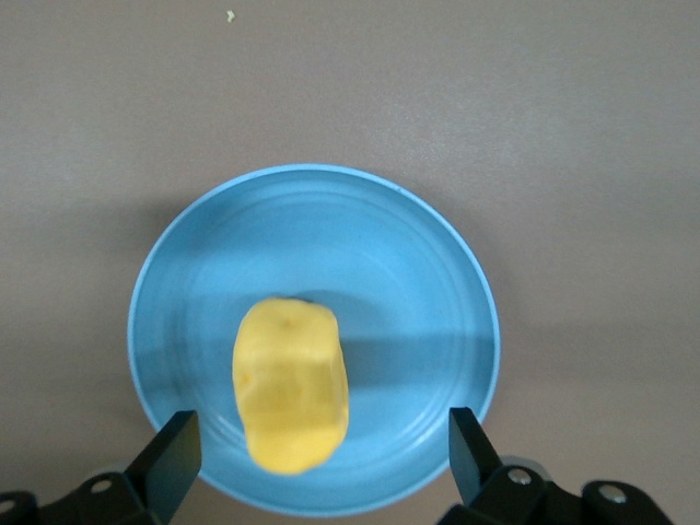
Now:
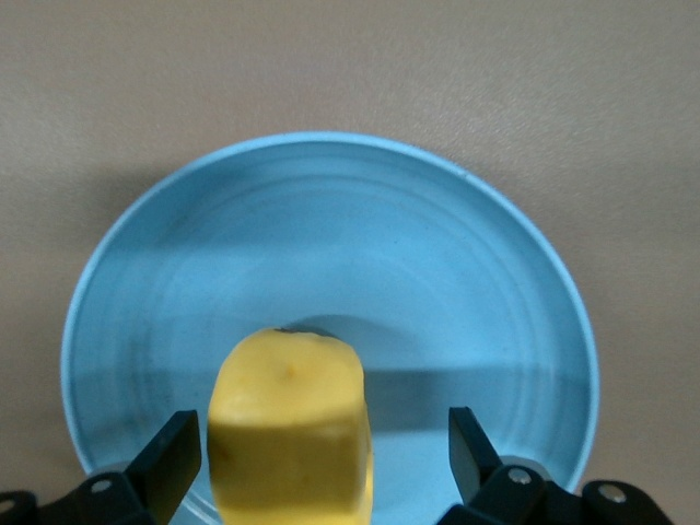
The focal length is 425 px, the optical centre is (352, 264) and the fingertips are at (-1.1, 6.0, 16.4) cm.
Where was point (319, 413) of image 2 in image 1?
[308, 348]
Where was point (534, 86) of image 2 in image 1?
[450, 127]
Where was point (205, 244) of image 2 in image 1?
[225, 243]
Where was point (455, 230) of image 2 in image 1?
[400, 227]
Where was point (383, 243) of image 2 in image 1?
[351, 237]
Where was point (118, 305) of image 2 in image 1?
[164, 289]
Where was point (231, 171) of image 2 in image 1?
[243, 191]
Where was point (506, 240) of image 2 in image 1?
[434, 233]
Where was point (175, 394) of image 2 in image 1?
[204, 354]
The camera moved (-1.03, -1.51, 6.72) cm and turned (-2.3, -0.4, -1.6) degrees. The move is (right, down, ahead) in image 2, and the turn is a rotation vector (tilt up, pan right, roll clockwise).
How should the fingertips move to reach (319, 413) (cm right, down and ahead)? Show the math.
Same point in image 1: (308, 348)
Lens distortion: small
Corrected for the turn = (308, 348) rotated by (2.3, 0.4, 1.6) degrees = (309, 329)
Parallax in y = 329 - 413 = -84 px
Pixels from centre = 329 - 264 = 65 px
Depth = (focal length * move down - pixels from centre * move ahead) / parallax = (425 * (-1.51) - 65 * 6.72) / (-84) = (-641.75 - 436.8) / (-84) = -1078.55 / (-84) = 12.8 cm
Right of the camera = (x - centre x) * depth / focal length = (319 - 352) * 12.8 / 425 = -1.0 cm
Down from the camera = (y - centre y) * depth / focal length = (413 - 264) * 12.8 / 425 = 4.5 cm
From the fingertips = (right, down, depth) - fingertips = (-1.0, 4.5, 12.8) - (-1.1, 6.0, 16.4) = (0.1, -1.5, -3.6) cm
Between the fingers? no
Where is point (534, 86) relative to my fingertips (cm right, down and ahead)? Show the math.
Same point in image 1: (450, 127)
Lens distortion: small
Corrected for the turn = (450, 127) rotated by (2.3, 0.4, 1.6) degrees = (459, 111)
Parallax in x = 459 - 534 = -75 px
Pixels from centre = 459 - 352 = 107 px
Depth = (focal length * move right - pixels from centre * move ahead) / parallax = (425 * (-1.03) - 107 * 6.72) / (-75) = (-437.75 - 719.04) / (-75) = -1156.79 / (-75) = 15.4 cm
Right of the camera = (x - centre x) * depth / focal length = (534 - 352) * 15.4 / 425 = 6.6 cm
Down from the camera = (y - centre y) * depth / focal length = (86 - 264) * 15.4 / 425 = -6.4 cm
From the fingertips = (right, down, depth) - fingertips = (6.6, -6.4, 15.4) - (-1.1, 6.0, 16.4) = (7.7, -12.4, -1.0) cm
Between the fingers? no
